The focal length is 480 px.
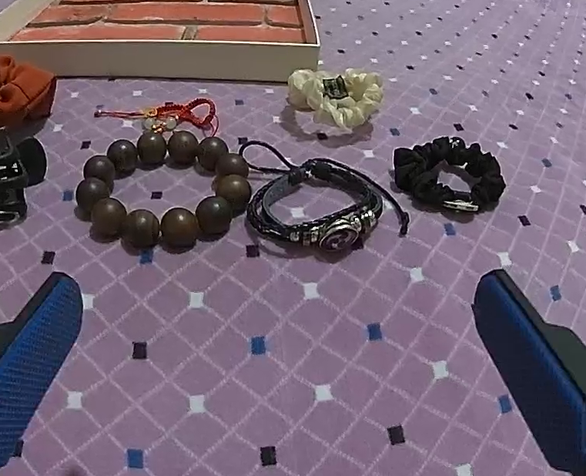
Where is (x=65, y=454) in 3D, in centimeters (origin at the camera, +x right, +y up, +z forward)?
(-9.0, -9.4, 16.7)

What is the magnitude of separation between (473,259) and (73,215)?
0.22 meters

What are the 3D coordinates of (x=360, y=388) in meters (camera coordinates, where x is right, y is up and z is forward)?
(0.029, -0.067, 0.200)

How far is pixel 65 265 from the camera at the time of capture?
8.70 inches

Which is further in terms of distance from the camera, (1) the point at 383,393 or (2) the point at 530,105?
(2) the point at 530,105

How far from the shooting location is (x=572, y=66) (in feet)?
1.48

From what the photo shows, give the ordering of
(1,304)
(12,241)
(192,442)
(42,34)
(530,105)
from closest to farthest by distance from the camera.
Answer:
(192,442)
(1,304)
(12,241)
(530,105)
(42,34)

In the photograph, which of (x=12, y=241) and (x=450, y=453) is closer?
(x=450, y=453)

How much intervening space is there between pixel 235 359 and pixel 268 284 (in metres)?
0.04

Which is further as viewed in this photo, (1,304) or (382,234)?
(382,234)

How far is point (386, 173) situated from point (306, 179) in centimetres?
5.1

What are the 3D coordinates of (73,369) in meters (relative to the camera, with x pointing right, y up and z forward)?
(-0.095, -0.062, 0.191)

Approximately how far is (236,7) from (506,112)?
0.33 m

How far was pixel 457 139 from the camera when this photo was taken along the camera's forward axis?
11.78 inches

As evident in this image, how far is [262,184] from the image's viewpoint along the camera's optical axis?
276 mm

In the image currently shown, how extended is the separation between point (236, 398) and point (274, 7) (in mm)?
467

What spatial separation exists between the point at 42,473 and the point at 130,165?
0.18 m

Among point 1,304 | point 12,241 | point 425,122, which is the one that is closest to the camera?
point 1,304

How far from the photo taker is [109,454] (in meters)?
0.17

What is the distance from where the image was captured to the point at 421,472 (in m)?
0.18

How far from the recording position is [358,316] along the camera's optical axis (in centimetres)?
22.1

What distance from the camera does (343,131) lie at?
12.61 inches

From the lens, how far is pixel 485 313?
0.353ft
